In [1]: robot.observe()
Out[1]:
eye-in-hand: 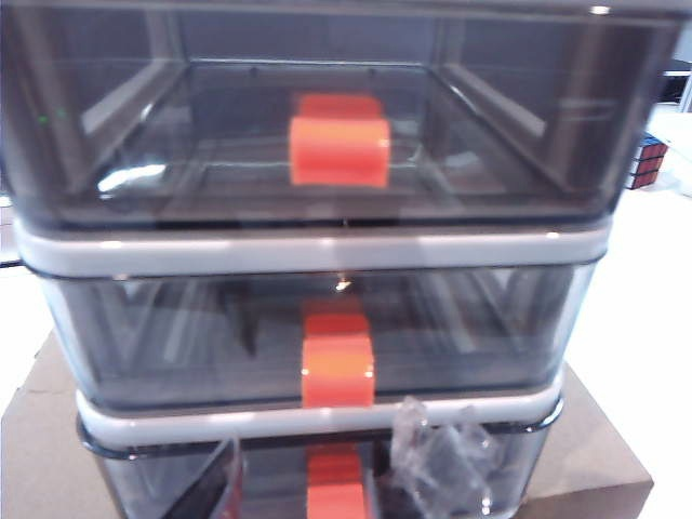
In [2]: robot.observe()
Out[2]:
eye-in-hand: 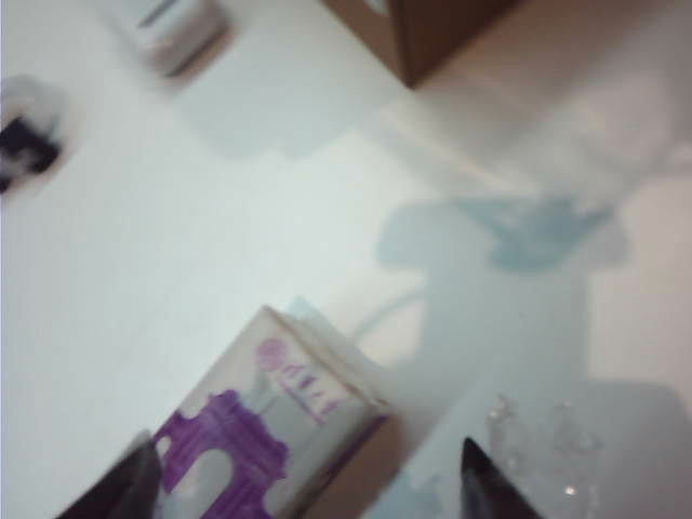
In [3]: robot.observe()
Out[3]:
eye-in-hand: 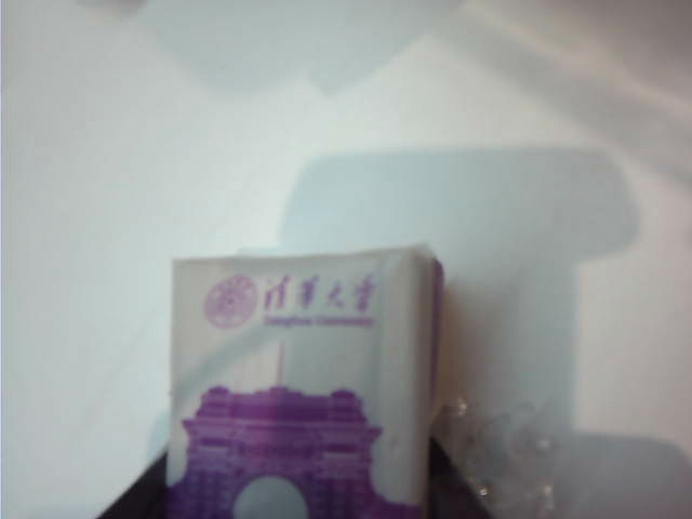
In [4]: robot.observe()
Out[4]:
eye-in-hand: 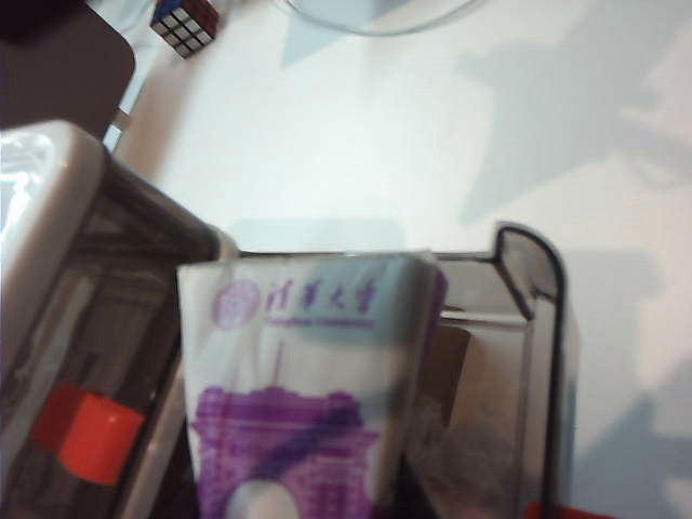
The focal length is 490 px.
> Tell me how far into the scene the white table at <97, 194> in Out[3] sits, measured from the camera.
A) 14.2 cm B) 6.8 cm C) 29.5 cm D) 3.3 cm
A
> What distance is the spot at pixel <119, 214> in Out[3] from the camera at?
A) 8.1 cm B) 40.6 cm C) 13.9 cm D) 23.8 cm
C
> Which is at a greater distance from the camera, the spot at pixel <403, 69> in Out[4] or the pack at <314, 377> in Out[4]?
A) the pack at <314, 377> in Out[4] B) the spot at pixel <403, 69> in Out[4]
B
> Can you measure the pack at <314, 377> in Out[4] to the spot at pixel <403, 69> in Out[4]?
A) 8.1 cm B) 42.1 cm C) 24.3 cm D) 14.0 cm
B
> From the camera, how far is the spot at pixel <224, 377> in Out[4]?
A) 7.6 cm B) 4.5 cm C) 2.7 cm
A
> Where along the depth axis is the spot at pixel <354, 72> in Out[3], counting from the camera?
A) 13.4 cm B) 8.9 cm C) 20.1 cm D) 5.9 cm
A
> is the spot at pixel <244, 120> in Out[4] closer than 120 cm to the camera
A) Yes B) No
A
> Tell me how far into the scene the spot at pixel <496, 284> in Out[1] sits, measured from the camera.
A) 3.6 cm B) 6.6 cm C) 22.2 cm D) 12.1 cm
D
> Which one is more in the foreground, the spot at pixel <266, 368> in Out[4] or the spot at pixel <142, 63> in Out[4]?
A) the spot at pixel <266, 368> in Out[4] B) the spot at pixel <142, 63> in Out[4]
A
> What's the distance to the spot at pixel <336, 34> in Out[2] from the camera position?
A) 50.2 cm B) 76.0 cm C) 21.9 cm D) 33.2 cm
C
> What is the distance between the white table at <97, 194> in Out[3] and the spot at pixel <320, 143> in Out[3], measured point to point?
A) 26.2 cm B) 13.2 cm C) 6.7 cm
C
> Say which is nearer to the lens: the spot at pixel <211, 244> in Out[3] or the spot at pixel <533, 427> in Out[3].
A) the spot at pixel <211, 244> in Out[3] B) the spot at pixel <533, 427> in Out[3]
B
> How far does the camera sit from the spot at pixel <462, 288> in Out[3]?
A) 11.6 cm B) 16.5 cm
A
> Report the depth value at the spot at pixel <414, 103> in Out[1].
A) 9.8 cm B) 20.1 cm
A
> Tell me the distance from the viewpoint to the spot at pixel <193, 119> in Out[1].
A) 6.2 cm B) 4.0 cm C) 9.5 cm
C
